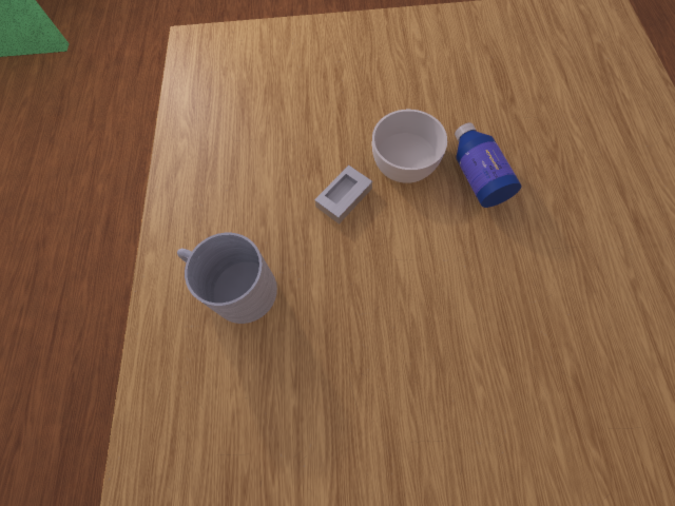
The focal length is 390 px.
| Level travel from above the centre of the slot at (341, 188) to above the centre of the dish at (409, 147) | 4.8 inches |
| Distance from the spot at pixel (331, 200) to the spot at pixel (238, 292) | 7.5 inches |
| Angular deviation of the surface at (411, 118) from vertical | 4 deg |
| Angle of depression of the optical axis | 67 deg |
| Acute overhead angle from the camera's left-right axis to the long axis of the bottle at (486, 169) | 72 deg |
